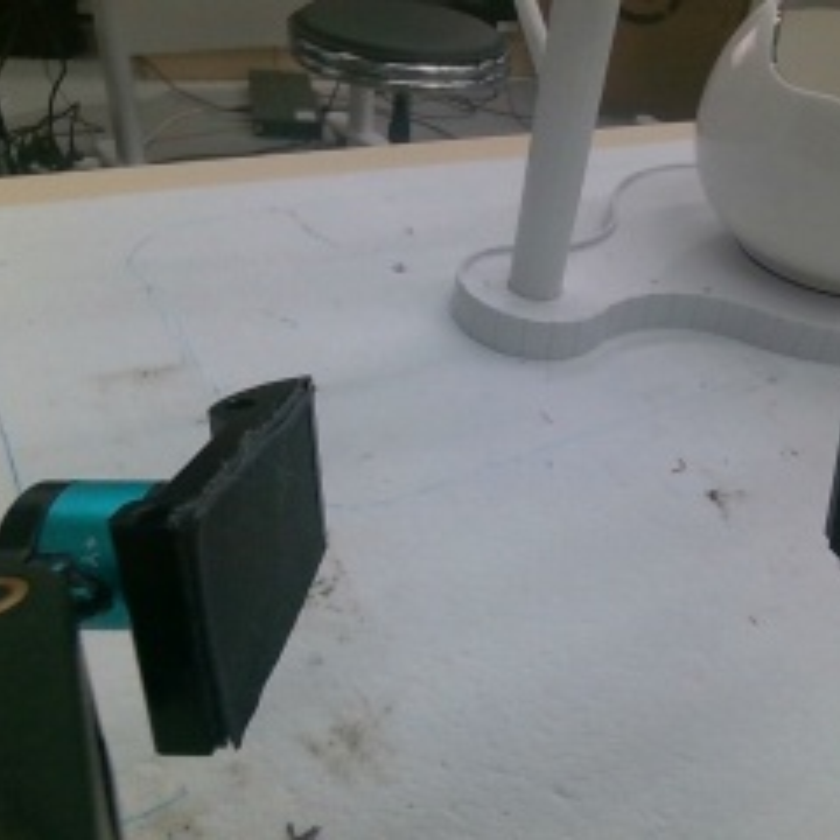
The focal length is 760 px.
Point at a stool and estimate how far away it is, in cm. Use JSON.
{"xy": [400, 47], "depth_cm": 99.5}
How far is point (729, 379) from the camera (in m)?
0.281
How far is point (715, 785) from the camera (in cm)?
15.9
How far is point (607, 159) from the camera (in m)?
0.436
